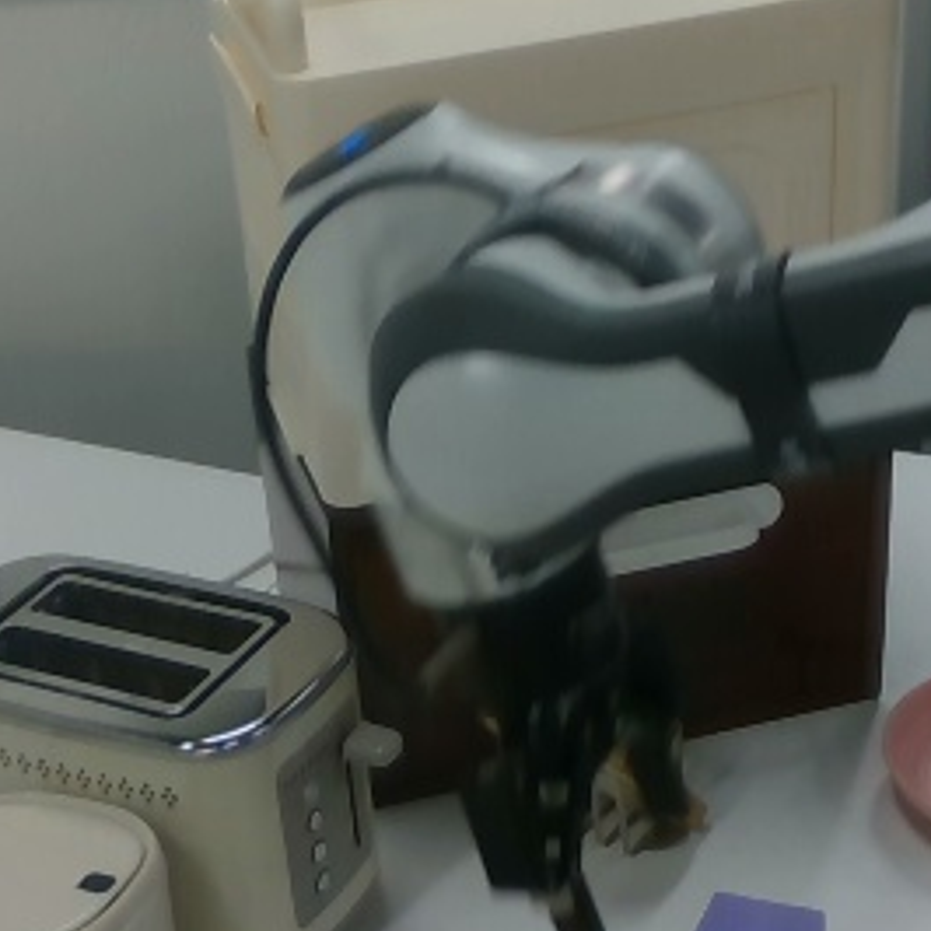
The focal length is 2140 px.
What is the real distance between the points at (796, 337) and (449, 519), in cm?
13.5
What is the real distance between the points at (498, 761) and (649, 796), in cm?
13.2
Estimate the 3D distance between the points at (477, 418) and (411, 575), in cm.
17.9
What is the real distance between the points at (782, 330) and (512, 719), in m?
0.276
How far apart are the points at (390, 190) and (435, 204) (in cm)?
1.7
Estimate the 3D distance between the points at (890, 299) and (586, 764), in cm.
31.6
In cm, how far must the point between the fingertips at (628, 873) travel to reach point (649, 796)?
4.5
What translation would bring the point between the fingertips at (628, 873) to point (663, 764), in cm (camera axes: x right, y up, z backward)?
1.7, 4.8, -1.2
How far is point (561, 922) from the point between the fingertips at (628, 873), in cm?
5.8
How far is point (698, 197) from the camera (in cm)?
76.2
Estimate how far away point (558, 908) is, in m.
0.906
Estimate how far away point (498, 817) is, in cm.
87.9
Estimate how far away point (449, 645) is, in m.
0.880
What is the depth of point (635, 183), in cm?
75.5
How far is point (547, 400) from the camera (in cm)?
67.7
